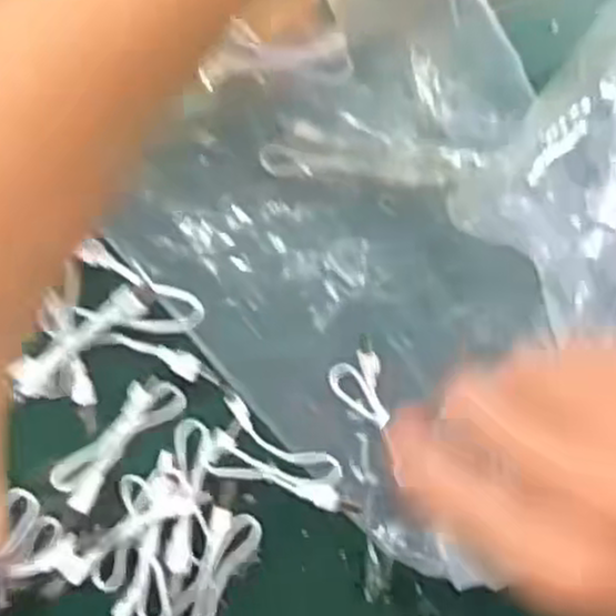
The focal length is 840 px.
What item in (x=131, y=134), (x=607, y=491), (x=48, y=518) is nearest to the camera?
(x=607, y=491)

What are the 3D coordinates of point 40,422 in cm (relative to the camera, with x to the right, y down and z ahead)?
(-11.5, 4.9, 34.7)

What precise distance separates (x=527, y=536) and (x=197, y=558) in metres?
0.177

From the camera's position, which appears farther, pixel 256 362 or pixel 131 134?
pixel 256 362

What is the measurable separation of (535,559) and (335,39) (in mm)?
236

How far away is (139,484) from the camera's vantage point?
35.6 centimetres

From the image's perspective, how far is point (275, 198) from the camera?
0.372 m

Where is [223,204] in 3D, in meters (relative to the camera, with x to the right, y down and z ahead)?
(-0.038, -0.045, 0.367)

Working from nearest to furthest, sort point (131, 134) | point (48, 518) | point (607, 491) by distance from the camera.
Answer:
point (607, 491) → point (131, 134) → point (48, 518)

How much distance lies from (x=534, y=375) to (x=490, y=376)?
0.51 inches

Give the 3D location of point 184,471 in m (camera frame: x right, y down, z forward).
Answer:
(-0.054, 0.071, 0.355)

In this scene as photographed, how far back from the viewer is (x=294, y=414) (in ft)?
1.212

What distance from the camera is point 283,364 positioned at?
0.371m

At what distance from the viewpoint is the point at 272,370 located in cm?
37.0

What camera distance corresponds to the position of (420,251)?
38.9 centimetres

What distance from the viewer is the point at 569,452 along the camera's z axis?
0.229 m

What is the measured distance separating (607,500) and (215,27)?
18.7cm

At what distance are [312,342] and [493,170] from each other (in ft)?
0.347

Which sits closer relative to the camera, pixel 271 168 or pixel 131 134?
pixel 131 134

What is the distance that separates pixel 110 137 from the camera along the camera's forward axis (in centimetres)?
24.4

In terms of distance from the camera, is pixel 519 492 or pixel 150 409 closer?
pixel 519 492

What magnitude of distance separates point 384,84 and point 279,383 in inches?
5.57

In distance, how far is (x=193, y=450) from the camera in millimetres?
358
